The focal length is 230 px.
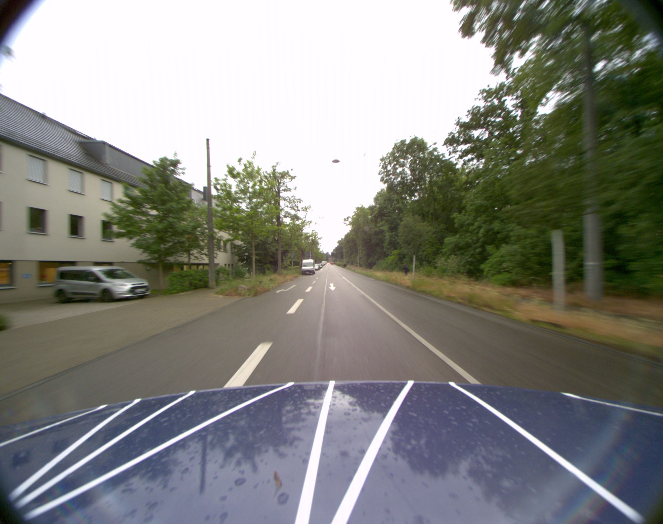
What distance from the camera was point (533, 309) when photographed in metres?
7.03

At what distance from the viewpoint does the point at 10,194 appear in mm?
11660

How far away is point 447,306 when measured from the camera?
935cm

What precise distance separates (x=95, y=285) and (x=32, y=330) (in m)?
5.39

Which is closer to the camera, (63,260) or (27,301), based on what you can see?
(27,301)

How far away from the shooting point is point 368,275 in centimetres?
3113

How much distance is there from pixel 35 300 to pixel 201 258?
8.86 m

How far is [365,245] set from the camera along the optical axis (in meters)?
59.5

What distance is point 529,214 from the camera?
596 centimetres

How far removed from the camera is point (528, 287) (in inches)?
520

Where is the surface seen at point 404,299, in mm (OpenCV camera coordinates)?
(3359, 1635, 10970)

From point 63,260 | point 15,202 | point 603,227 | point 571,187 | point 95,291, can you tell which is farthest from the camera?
point 63,260

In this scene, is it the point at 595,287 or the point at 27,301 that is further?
the point at 27,301

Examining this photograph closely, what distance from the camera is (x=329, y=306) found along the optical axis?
9.09m

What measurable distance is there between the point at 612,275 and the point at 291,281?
2216 centimetres

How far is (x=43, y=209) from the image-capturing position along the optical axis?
42.2 feet

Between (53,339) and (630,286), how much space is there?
20.4m

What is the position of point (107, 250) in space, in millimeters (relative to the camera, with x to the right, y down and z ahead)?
(-15611, -964, 16095)

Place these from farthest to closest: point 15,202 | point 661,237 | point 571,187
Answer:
point 15,202
point 661,237
point 571,187

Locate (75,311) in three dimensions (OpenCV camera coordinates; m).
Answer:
(-10.63, 1.94, 9.60)

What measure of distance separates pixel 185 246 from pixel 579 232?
22244 mm

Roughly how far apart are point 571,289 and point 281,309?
13658 millimetres

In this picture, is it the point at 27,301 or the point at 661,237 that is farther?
the point at 27,301
